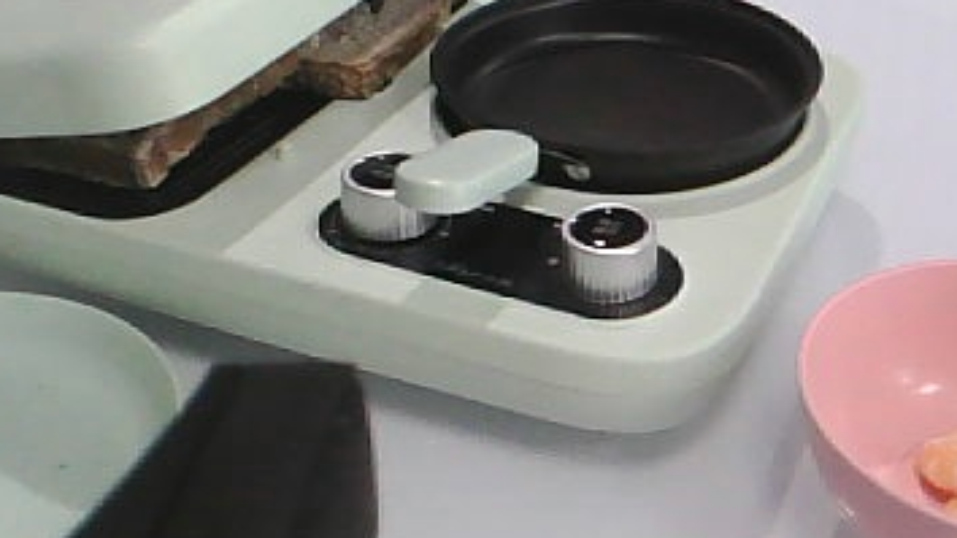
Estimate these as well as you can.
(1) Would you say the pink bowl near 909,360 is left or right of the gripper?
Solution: right
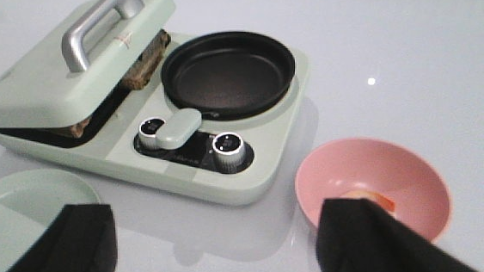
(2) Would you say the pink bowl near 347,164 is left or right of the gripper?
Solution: right
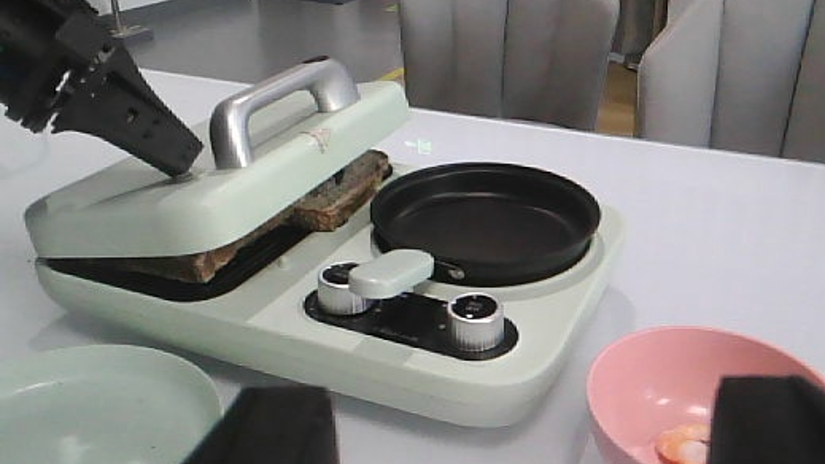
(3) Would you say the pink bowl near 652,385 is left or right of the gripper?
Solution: right
